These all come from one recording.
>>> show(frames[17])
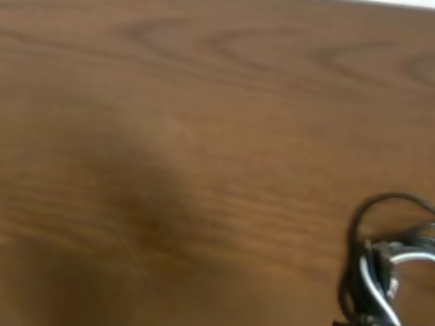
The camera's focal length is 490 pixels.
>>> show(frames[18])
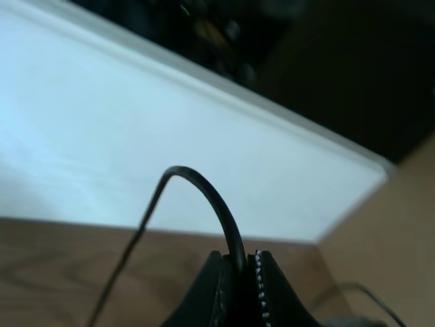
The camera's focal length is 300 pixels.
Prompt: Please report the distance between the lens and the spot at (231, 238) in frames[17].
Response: I'd say 0.401 m.

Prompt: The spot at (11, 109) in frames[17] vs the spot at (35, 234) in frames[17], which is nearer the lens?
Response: The spot at (35, 234) in frames[17] is closer to the camera.

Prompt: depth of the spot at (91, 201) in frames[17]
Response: It's 0.390 m away.

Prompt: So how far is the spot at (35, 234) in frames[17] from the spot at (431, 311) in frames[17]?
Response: I get 0.306 m.

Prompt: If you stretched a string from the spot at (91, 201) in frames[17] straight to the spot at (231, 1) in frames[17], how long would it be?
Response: I'd say 0.305 m.

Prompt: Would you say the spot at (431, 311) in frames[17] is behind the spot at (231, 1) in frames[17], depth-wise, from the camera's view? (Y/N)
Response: N.

